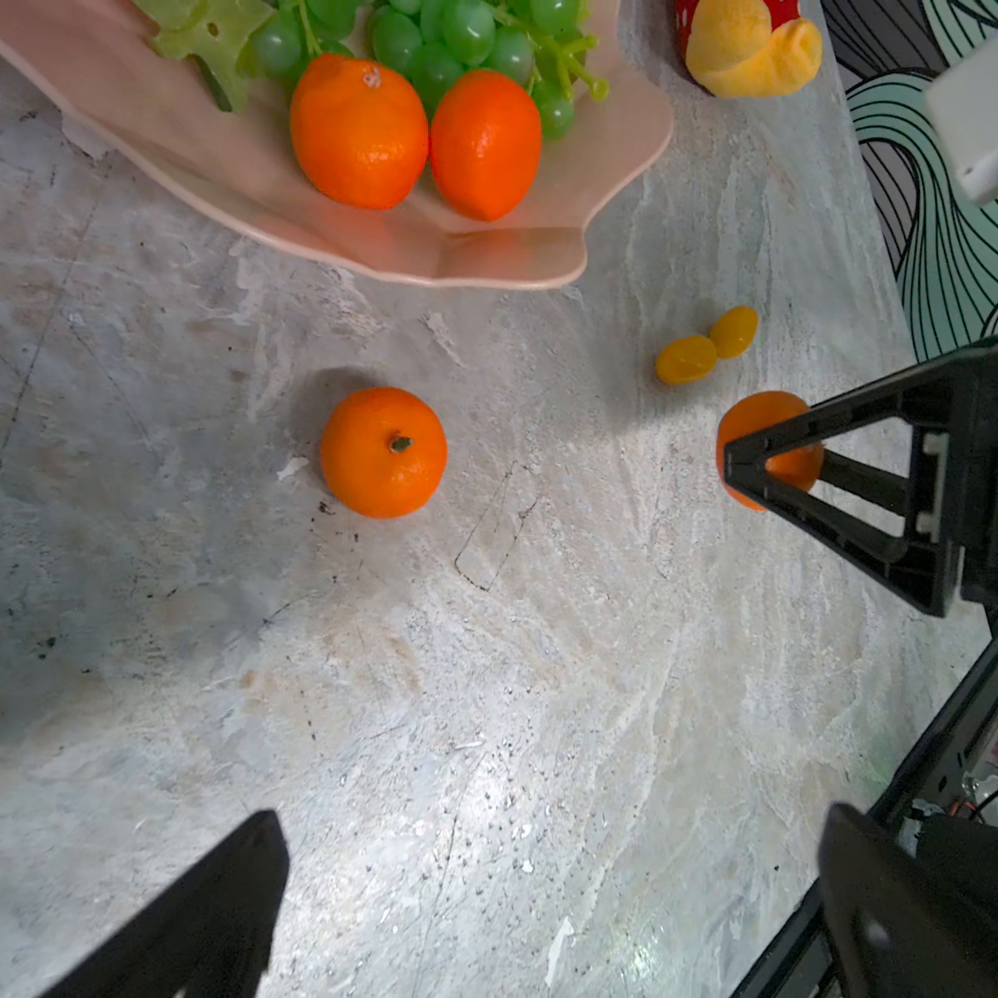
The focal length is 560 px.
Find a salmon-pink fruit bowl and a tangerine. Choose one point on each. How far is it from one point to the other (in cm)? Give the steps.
Salmon-pink fruit bowl: pixel (220, 157), depth ~ 16.9 cm
Tangerine: pixel (381, 455), depth ~ 18.2 cm
Offset in the image plane ~ 9.4 cm
Depth offset = 18.2 - 16.9 = 1.3 cm
Distance = sqrt(offset in the image plane**2 + depth offset**2) = sqrt(9.4**2 + 1.3**2) = 9.5 cm
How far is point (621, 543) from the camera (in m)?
0.274
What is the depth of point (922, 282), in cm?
54.9
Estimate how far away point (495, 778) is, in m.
0.220
